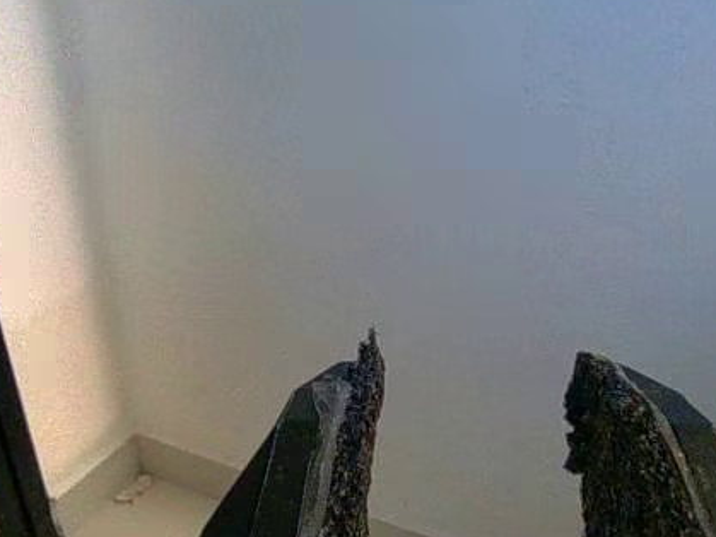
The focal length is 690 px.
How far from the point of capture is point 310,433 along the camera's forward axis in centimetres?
8.5

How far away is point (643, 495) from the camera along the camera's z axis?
0.251ft

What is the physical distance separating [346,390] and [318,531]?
26 mm

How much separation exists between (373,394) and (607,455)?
34 millimetres

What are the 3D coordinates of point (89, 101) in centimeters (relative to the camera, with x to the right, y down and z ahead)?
(-36.0, -22.4, 97.4)

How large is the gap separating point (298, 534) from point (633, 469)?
41 millimetres

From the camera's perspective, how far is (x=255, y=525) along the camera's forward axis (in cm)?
7.3

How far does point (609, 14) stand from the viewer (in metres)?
0.67

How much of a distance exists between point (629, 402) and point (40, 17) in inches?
39.10

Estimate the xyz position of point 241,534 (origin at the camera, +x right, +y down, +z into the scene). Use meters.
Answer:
(-0.012, 0.028, 0.073)

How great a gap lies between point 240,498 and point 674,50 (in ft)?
2.33

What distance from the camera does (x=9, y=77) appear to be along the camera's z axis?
903 millimetres

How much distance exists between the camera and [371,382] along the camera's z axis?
4.03 inches

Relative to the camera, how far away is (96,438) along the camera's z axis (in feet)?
3.82

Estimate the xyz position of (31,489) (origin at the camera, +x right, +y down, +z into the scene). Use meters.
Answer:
(-0.481, 0.328, 1.047)

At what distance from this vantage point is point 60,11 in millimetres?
926

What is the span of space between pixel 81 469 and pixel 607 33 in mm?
1008

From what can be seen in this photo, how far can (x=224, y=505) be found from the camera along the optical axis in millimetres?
80
